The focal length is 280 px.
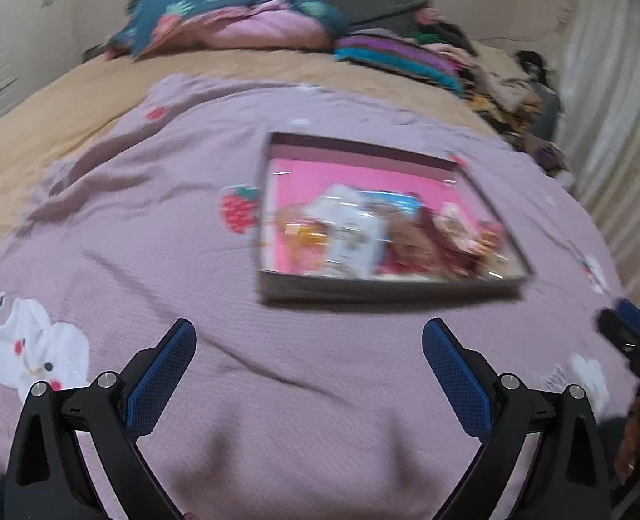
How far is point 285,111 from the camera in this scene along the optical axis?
0.446 metres

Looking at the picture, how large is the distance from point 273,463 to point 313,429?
0.119ft

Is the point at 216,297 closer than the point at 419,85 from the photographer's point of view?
Yes

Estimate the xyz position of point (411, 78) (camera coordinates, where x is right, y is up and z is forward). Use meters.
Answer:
(0.410, 0.786, 0.992)

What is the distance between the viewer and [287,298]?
222 millimetres

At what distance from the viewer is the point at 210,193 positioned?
11.06 inches

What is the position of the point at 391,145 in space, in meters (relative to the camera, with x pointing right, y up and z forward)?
(0.126, 0.195, 0.442)

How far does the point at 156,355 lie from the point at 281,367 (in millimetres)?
118

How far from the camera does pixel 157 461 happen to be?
0.416 feet

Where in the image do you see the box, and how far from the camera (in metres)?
[392, 286], 0.215 metres

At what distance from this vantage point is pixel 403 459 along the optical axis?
0.512ft

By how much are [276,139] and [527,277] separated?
0.353m

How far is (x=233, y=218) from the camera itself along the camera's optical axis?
0.268 m

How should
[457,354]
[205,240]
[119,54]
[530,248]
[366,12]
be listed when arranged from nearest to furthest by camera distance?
[457,354], [205,240], [530,248], [119,54], [366,12]

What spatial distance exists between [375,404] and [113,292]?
0.226 m

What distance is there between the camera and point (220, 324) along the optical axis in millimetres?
196

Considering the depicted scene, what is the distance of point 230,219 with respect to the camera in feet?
0.876

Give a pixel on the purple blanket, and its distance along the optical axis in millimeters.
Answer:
(135, 211), 250 millimeters

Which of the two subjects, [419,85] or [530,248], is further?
[419,85]
